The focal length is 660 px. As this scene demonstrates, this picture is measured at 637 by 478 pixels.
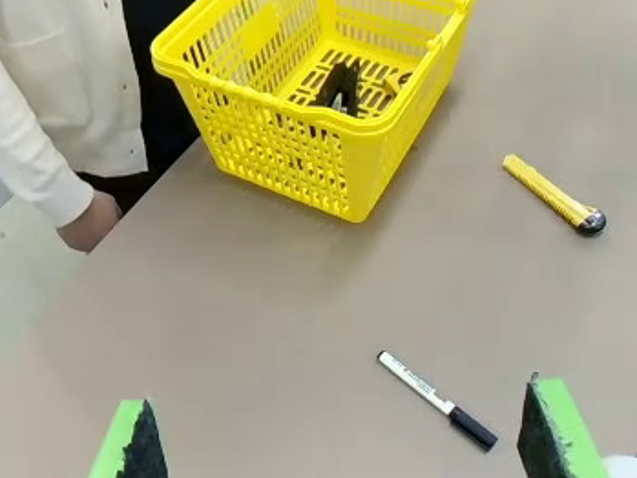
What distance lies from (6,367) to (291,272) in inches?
12.44

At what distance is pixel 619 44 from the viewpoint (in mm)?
894

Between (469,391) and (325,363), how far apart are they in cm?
13.9

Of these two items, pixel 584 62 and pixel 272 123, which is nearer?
pixel 272 123

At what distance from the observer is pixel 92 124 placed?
75.7 cm

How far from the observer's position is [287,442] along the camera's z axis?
577 mm

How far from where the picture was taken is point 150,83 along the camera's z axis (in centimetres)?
79.0

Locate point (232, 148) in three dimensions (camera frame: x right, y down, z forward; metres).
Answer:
(-0.091, -0.096, 0.694)

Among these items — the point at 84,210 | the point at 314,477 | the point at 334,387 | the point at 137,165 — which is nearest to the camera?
the point at 314,477

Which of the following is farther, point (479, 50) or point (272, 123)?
point (479, 50)

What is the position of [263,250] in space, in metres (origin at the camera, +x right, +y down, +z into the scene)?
(-0.058, 0.013, 0.700)

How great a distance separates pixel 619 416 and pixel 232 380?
1.220ft

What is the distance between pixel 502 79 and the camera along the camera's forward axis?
85.0 centimetres

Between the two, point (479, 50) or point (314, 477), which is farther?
point (479, 50)

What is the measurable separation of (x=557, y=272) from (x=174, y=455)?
0.427 metres

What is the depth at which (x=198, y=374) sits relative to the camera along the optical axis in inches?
24.36

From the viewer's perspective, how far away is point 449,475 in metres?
0.552

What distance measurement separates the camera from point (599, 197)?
0.726 meters

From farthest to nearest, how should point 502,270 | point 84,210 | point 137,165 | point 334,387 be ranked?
point 137,165, point 84,210, point 502,270, point 334,387

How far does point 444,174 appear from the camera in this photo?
29.74 inches

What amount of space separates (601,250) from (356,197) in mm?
280

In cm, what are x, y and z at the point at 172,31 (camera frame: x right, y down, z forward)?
(-14.7, -20.6, 62.8)

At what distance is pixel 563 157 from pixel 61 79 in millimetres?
597
